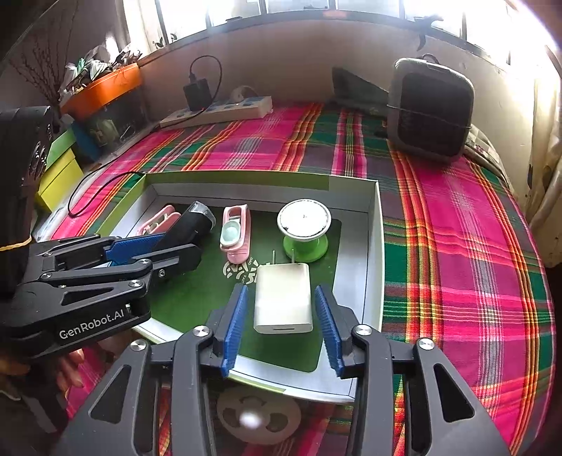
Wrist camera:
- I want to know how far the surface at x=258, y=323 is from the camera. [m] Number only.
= 0.110
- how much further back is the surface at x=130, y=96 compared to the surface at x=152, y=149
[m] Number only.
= 0.054
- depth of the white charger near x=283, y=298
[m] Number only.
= 0.118
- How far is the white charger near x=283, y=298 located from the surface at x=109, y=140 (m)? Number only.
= 0.624
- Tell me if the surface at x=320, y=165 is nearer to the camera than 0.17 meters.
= no
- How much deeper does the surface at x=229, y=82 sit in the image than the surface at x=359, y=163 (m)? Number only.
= 0.173
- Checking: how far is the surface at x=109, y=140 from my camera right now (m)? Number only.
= 0.410
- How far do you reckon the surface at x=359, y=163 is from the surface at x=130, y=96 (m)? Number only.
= 0.622
